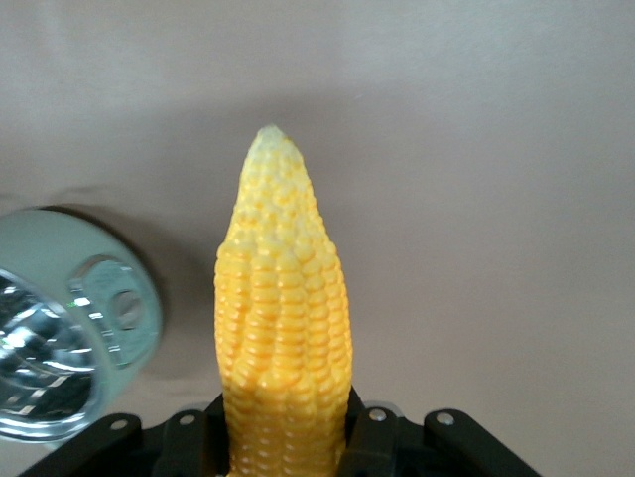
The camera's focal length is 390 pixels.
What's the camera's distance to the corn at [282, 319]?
about 11.7 cm

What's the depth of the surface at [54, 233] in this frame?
about 40.0 cm

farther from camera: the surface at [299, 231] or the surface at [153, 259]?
the surface at [153, 259]

